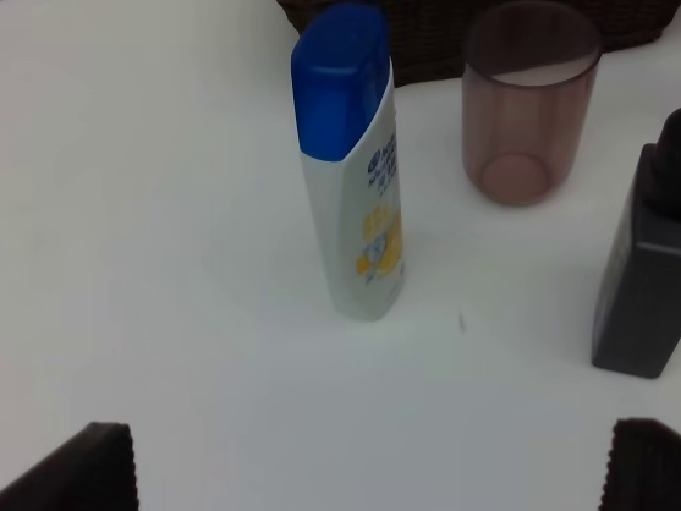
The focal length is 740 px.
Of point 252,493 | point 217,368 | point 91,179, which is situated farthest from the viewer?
point 91,179

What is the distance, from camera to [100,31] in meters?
0.590

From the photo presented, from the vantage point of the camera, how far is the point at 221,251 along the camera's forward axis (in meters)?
0.459

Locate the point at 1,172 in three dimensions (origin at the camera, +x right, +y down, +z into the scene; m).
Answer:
(-0.229, -0.056, 0.510)

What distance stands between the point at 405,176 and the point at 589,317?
14.6 centimetres

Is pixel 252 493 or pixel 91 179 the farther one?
pixel 91 179

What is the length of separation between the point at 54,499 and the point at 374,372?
32.3 cm

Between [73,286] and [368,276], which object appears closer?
[368,276]

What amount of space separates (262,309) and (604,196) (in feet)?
0.722

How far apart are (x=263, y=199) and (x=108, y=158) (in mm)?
117

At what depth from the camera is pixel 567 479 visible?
0.363 m

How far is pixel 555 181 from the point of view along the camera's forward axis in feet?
1.440

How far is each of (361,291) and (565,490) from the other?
140 mm

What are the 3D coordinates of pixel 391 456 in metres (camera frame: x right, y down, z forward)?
(0.026, 0.102, 0.376)

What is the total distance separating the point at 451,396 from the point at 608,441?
0.260 ft

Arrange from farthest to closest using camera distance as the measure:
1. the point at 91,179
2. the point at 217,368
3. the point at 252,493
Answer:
the point at 91,179
the point at 217,368
the point at 252,493

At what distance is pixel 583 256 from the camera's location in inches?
17.12

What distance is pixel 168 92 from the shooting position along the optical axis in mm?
544

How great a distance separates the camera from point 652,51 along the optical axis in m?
0.525

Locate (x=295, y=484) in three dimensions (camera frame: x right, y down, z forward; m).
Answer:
(-0.023, 0.114, 0.372)

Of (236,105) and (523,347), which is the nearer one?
(523,347)

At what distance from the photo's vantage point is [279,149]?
504mm

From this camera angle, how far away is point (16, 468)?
1.276ft
